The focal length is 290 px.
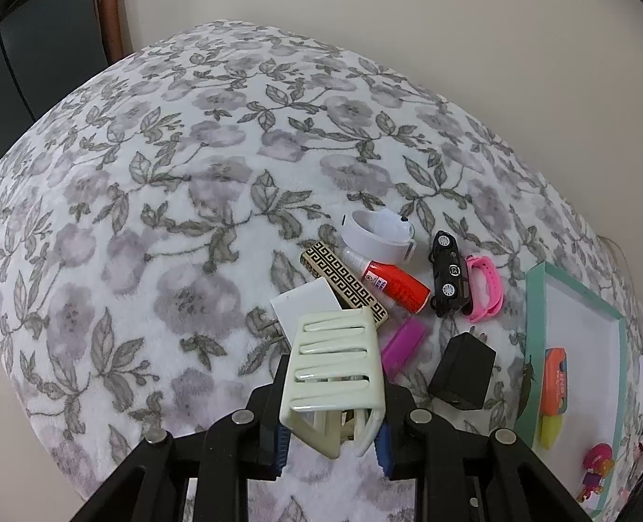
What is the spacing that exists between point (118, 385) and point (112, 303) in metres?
0.067

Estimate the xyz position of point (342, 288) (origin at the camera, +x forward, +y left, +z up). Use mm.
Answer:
(208, -15, -20)

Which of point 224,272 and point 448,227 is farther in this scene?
point 448,227

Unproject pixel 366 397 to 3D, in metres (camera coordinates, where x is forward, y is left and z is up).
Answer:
(0.073, -0.013, -0.038)

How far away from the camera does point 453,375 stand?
6.98 inches

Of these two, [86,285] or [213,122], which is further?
[213,122]

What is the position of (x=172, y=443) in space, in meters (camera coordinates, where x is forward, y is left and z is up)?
(0.061, 0.043, -0.051)

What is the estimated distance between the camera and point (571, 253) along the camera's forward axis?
0.970 ft

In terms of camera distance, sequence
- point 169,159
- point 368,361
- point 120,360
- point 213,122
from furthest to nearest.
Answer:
point 213,122 > point 169,159 > point 120,360 > point 368,361

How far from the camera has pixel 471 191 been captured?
298 mm

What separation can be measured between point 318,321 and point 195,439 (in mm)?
61

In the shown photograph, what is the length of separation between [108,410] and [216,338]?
11.1cm

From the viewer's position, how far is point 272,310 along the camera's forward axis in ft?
0.680

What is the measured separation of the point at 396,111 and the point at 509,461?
40.0 cm

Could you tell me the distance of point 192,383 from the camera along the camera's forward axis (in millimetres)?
175

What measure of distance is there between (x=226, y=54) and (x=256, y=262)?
0.414 m

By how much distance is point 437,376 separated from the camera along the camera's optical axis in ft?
0.630

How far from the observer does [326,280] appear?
197 mm

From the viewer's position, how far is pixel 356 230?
211 millimetres

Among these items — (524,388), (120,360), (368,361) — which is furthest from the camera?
(524,388)

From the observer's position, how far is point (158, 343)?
182 millimetres

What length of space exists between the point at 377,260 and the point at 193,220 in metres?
0.158

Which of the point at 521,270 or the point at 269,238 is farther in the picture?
the point at 521,270
